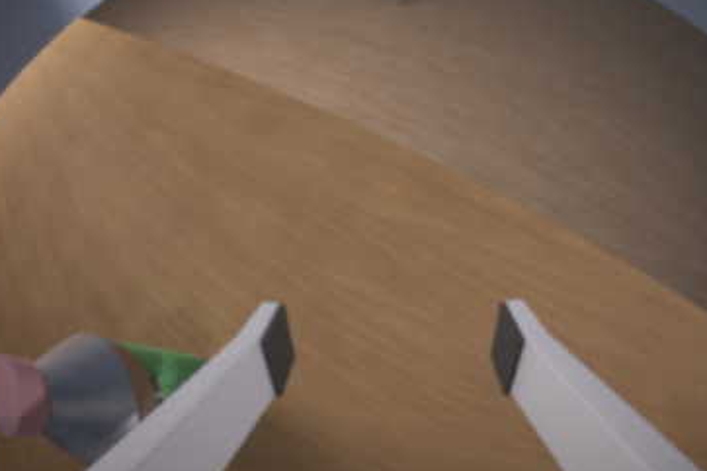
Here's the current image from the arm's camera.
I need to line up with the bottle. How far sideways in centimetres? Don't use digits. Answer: Eleven centimetres left.
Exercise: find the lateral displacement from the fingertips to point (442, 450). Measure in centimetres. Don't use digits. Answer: Three centimetres right.
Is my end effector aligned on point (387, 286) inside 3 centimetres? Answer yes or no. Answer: No.
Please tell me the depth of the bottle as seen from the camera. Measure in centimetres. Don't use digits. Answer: Eight centimetres.
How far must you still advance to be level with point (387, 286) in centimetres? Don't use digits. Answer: Twelve centimetres.
